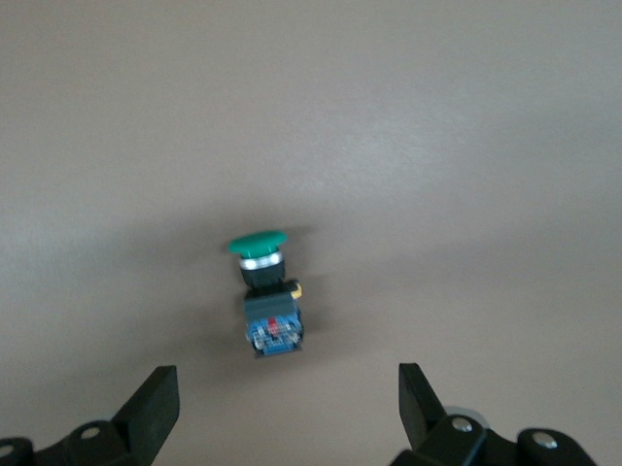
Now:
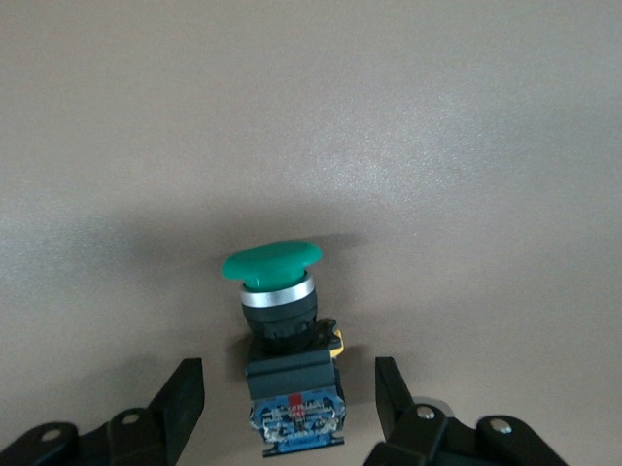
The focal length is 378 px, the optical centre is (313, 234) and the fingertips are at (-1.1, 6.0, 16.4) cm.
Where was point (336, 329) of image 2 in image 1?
[297, 282]
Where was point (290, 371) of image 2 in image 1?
[269, 305]
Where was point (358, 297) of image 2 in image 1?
[313, 265]
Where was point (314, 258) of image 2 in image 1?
[282, 241]
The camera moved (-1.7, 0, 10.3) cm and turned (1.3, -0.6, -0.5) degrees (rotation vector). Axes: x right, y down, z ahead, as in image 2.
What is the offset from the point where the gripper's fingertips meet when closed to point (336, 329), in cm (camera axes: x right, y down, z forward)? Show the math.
Match in image 1: (297, 282)
Lens distortion: small
Corrected for the turn = (297, 282) rotated by (-1.3, 0.6, 0.5) degrees = (300, 291)
Disparity in y = 291 - 329 = -38 px
Pixels from centre = 291 - 234 = 57 px
Depth = (focal length × move down - pixels from centre × move ahead) / disparity = (378 × 0 - 57 × 10.3) / (-38) = (0 - 587.1) / (-38) = -587.1 / (-38) = 15.5 cm
Right of the camera = (x - centre x) × depth / focal length = (336 - 313) × 15.5 / 378 = 0.9 cm
Down from the camera = (y - centre y) × depth / focal length = (329 - 234) × 15.5 / 378 = 3.9 cm
Offset = (right, down, depth) - fingertips = (0.9, 3.9, 15.5) - (-1.1, 6.0, 16.4) = (2.0, -2.1, -0.9) cm
Is that point where the fingertips would close? no
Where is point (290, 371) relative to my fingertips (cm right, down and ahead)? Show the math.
Match in image 1: (269, 305)
Lens distortion: small
Corrected for the turn = (269, 305) rotated by (-1.3, 0.6, 0.5) degrees = (272, 313)
Disparity in y = 313 - 371 = -58 px
Pixels from centre = 313 - 234 = 79 px
Depth = (focal length × move down - pixels from centre × move ahead) / disparity = (378 × 0 - 79 × 10.3) / (-58) = (0 - 813.7) / (-58) = -813.7 / (-58) = 14.0 cm
Right of the camera = (x - centre x) × depth / focal length = (290 - 313) × 14.0 / 378 = -0.9 cm
Down from the camera = (y - centre y) × depth / focal length = (371 - 234) × 14.0 / 378 = 5.1 cm
Offset = (right, down, depth) - fingertips = (-0.9, 5.1, 14.0) - (-1.1, 6.0, 16.4) = (0.2, -0.9, -2.4) cm
Is that point where the fingertips would close? maybe
